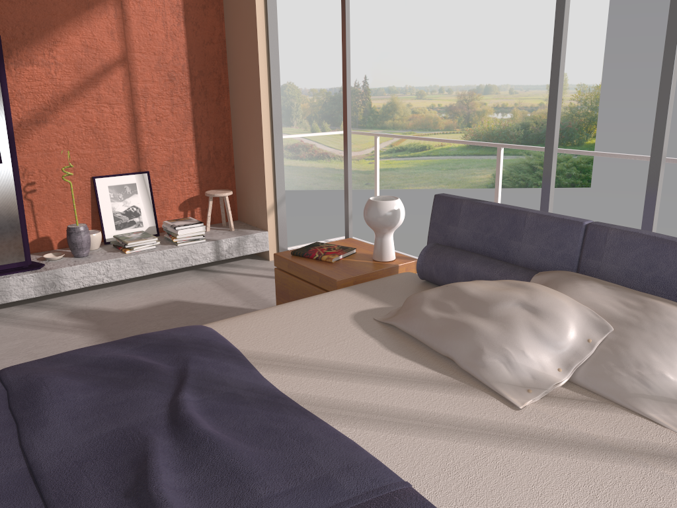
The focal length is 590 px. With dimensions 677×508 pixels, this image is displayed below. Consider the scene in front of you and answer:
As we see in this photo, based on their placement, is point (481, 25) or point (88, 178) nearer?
point (88, 178)

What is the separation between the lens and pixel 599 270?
7.42 feet

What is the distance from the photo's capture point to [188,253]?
4744mm

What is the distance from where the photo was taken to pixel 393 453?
5.03 ft

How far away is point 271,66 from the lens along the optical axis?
4793mm

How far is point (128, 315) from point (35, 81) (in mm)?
1921

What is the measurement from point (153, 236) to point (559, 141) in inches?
763

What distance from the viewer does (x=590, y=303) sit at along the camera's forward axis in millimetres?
2008

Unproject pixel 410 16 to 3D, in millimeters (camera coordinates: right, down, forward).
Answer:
(2480, -8219, 20273)

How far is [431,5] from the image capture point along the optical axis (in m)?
20.1

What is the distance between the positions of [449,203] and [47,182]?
328 cm

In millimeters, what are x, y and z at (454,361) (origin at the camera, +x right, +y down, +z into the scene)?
(392, 363, 1980)

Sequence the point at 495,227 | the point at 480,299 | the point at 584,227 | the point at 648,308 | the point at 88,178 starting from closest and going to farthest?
1. the point at 648,308
2. the point at 480,299
3. the point at 584,227
4. the point at 495,227
5. the point at 88,178

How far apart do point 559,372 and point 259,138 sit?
12.0 ft

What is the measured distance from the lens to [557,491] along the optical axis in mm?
1380

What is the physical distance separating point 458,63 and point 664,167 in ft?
63.6

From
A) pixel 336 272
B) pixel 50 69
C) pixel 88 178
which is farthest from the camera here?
pixel 88 178

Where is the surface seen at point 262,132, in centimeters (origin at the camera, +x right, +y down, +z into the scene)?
(-63, -102, 491)

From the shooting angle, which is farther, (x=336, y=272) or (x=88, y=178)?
(x=88, y=178)

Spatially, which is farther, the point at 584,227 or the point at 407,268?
the point at 407,268

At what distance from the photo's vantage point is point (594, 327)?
1909 mm

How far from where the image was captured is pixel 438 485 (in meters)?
1.41

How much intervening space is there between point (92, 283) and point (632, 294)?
368 centimetres
